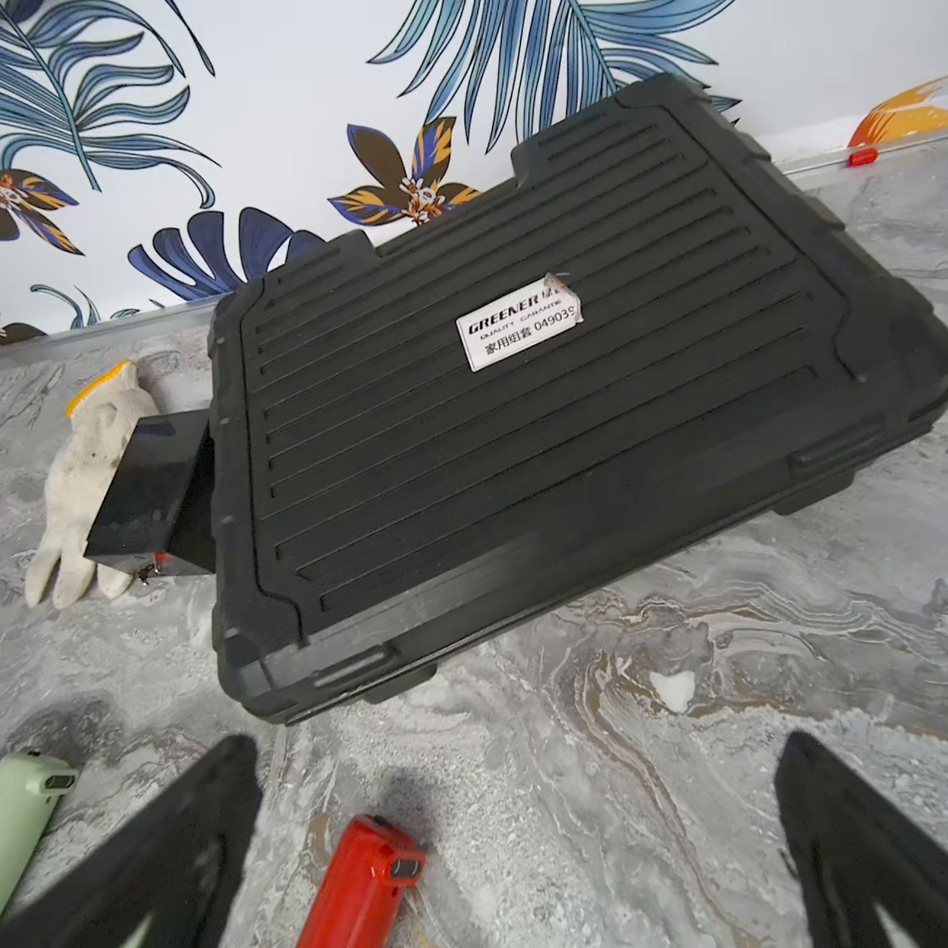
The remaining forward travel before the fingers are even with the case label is two hundred twenty-nine millimetres.
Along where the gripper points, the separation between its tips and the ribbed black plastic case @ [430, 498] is one hundred fifty-seven millimetres.
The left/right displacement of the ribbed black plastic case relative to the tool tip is forty-five millimetres to the left.
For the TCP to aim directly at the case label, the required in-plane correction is zero millimetres to the right and twenty-five millimetres up.
